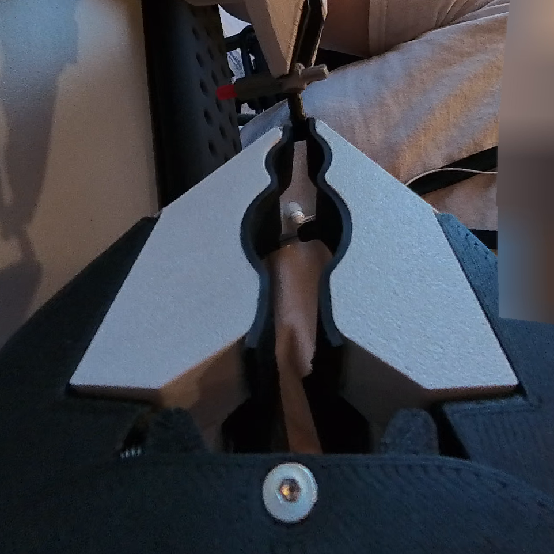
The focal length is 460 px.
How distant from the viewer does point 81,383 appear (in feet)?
0.237

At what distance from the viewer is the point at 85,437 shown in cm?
6.7

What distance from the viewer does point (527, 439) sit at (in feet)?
0.206

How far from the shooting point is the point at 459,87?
32.4 cm

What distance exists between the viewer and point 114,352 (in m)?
0.075

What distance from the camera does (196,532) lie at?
5.5 cm

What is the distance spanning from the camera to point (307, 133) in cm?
12.3

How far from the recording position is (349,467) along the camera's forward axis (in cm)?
5.8

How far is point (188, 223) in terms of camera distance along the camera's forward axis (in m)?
0.095
